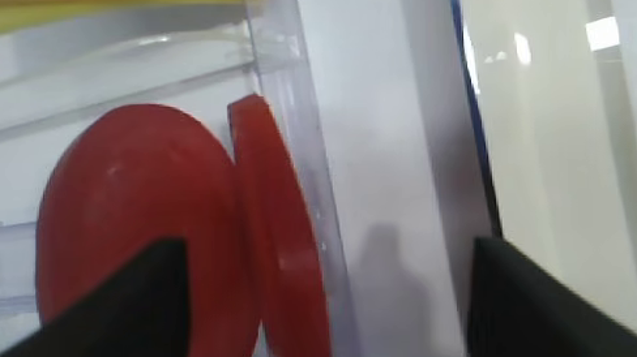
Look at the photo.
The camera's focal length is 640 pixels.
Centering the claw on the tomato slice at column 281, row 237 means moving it 1 centimetre to the left and 1 centimetre up.
